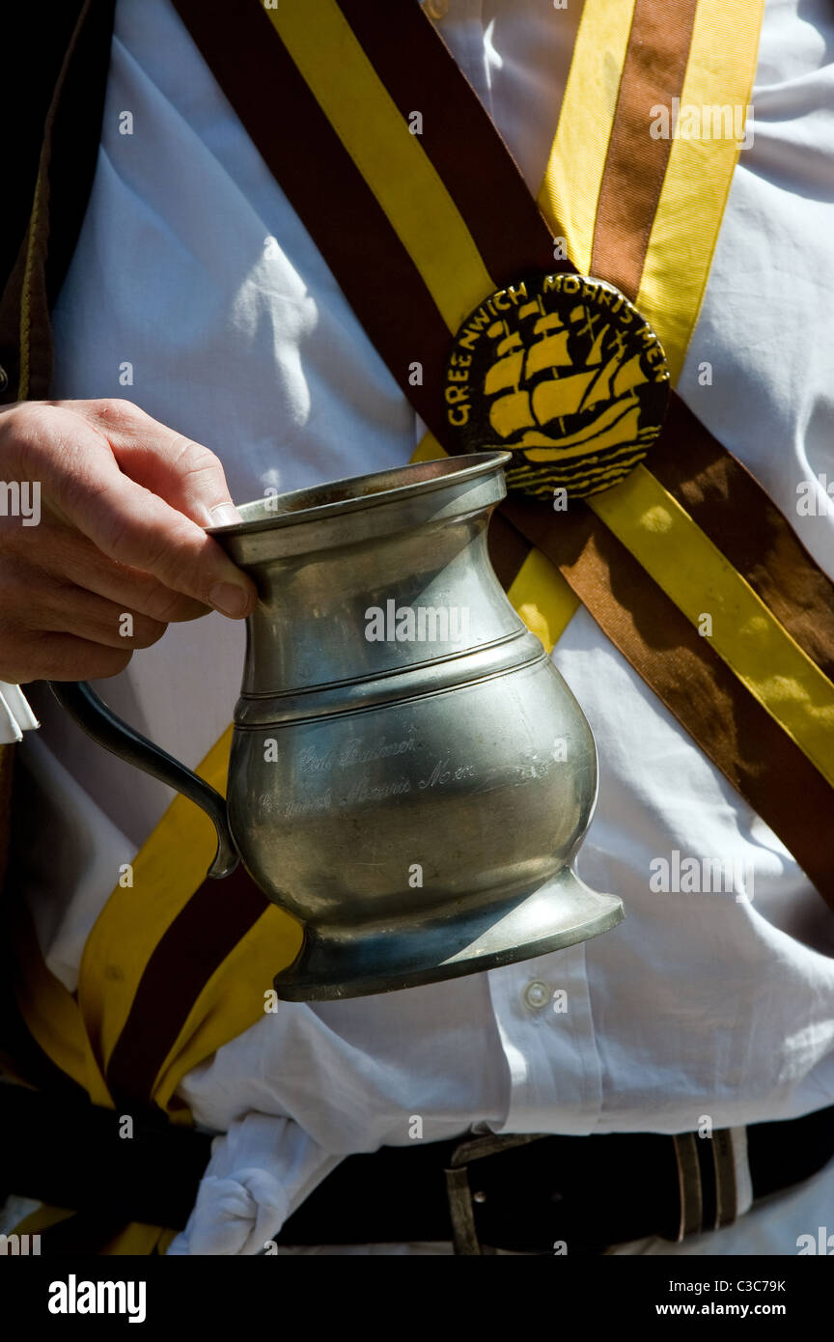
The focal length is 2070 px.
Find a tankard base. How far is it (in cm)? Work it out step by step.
Position in the image: (445, 942)
Edges: (274, 983), (620, 905)
Apparent size = sqrt((620 - 274)**2 + (983 - 905)**2) = 355 px
Real size ~ 9.0 cm
Distance from the camera = focal length * real size / apparent size = 2070 * 9.0 / 355 = 52.5 cm
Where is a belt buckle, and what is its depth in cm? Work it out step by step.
Position in the image: (464, 1189)
Edges: (455, 1252), (492, 1132)
Apparent size = sqrt((492 - 455)**2 + (1252 - 1132)**2) = 126 px
Real size ~ 4.1 cm
Distance from the camera = focal length * real size / apparent size = 2070 * 4.1 / 126 = 67.4 cm
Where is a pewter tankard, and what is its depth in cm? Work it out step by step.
Position in the image: (395, 739)
Edges: (342, 481), (443, 976)
Apparent size = sqrt((443 - 342)**2 + (976 - 481)**2) = 505 px
Real size ~ 12.8 cm
Distance from the camera = focal length * real size / apparent size = 2070 * 12.8 / 505 = 52.5 cm
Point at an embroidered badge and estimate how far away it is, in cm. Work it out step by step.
Position in the image: (557, 382)
Edges: (465, 321), (651, 444)
Apparent size = sqrt((651 - 465)**2 + (444 - 321)**2) = 223 px
Real size ~ 7.3 cm
Distance from the camera = focal length * real size / apparent size = 2070 * 7.3 / 223 = 67.8 cm
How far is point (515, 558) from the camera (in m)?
0.689
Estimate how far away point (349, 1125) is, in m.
0.680
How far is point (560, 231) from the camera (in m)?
0.684
